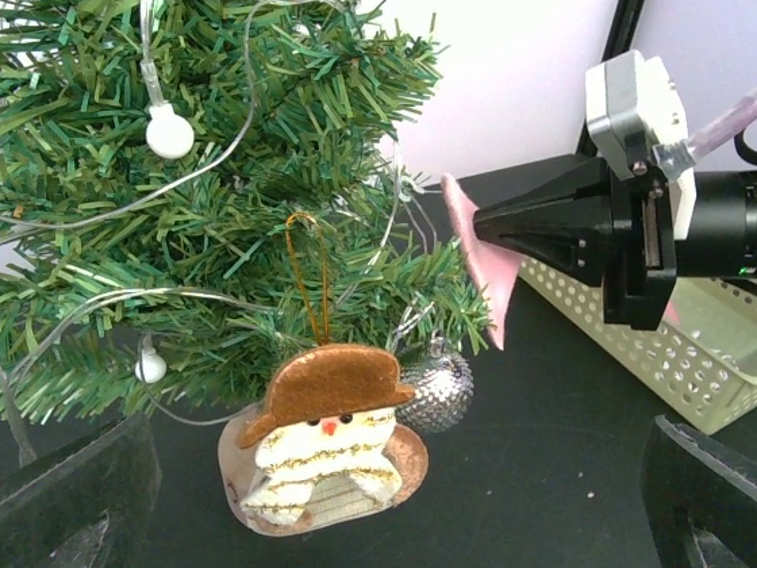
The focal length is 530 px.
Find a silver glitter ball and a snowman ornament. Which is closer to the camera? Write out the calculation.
Silver glitter ball: pixel (440, 392), depth ≈ 25.7 cm
Snowman ornament: pixel (322, 442), depth ≈ 19.4 cm
Compare the depths: 19.4 < 25.7
Closer to the camera: snowman ornament
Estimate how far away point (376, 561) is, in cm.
35.8
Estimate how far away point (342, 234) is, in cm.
22.7
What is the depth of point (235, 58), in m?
0.202
